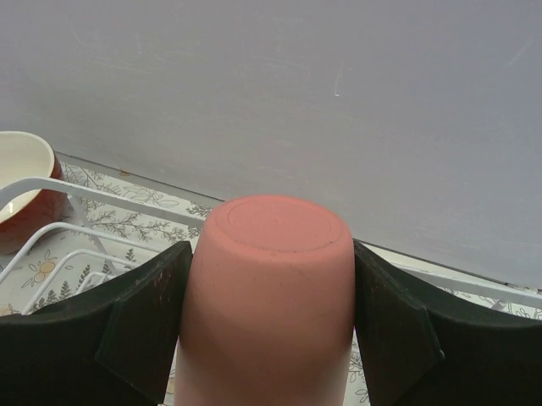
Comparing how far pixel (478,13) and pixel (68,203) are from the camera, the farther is pixel (68,203).
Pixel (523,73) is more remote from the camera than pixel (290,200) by 3.5 centimetres.
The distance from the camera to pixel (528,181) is 21.6 centimetres.
